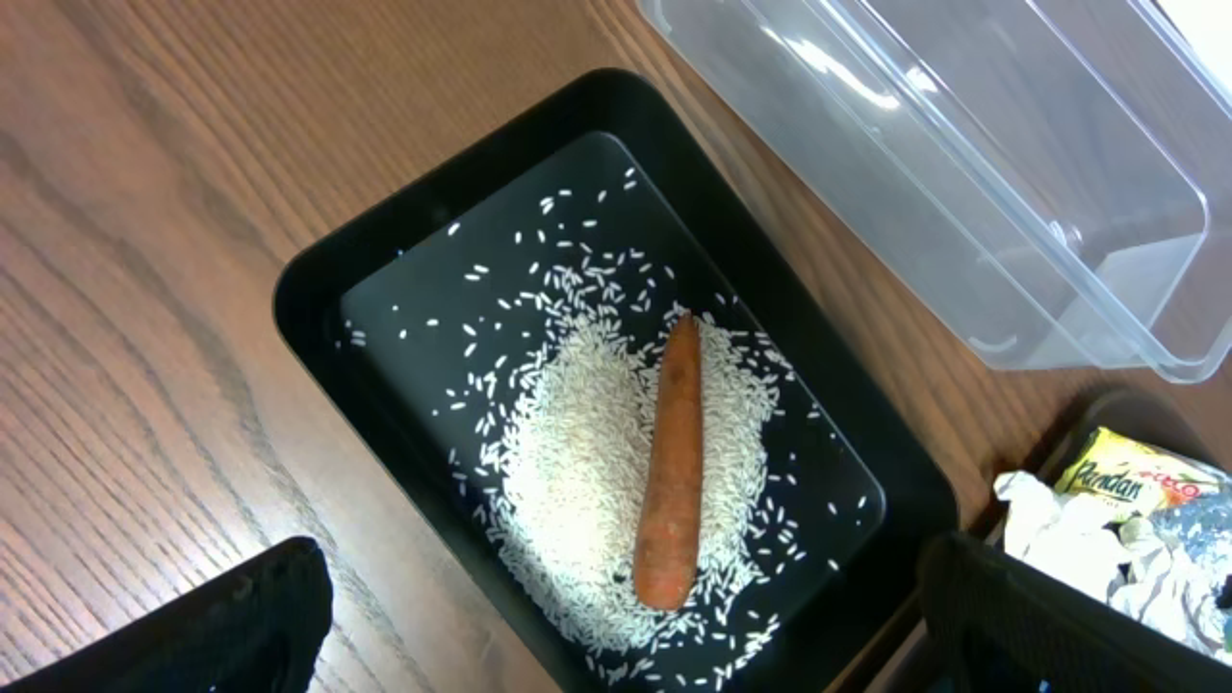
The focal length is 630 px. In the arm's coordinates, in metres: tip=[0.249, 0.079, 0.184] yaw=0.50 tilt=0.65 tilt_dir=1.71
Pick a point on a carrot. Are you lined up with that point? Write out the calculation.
Carrot: at (668, 528)
Where the gripper would land if lowered straight down: (508, 482)
Gap right in the picture ≈ 0.064 m
Gap up in the picture ≈ -0.018 m
Picture right, in the arm's axes = (cos(yaw), sin(yaw)) = (cos(0.50), sin(0.50)) = (0.878, 0.479)
Picture up, in the arm's axes = (-sin(yaw), cos(yaw)) = (-0.479, 0.878)
Move = gap right * picture right + gap up * picture up = 0.064 * (0.878, 0.479) + (-0.018) * (-0.479, 0.878) = (0.065, 0.015) m
Target = tip + move = (0.249, 0.079) + (0.065, 0.015) = (0.314, 0.094) m
Distance to move = sqrt(0.065^2 + 0.015^2) = 0.067 m
Lined up (within 0.02 m)? 0.067 >= 0.02, so no
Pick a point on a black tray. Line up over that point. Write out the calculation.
Black tray: at (605, 128)
Where the gripper would land if lowered straight down: (508, 482)
Gap right in the picture ≈ 0.040 m
Gap up in the picture ≈ 0.169 m
Picture right, in the arm's axes = (cos(yaw), sin(yaw)) = (cos(0.50), sin(0.50)) = (0.878, 0.479)
Picture up, in the arm's axes = (-sin(yaw), cos(yaw)) = (-0.479, 0.878)
Move = gap right * picture right + gap up * picture up = 0.040 * (0.878, 0.479) + 0.169 * (-0.479, 0.878) = (-0.046, 0.168) m
Target = tip + move = (0.249, 0.079) + (-0.046, 0.168) = (0.203, 0.247) m
Distance to move = sqrt((-0.046)^2 + 0.168^2) = 0.174 m
Lined up to begin with (within 0.02 m)? 0.174 >= 0.02, so no
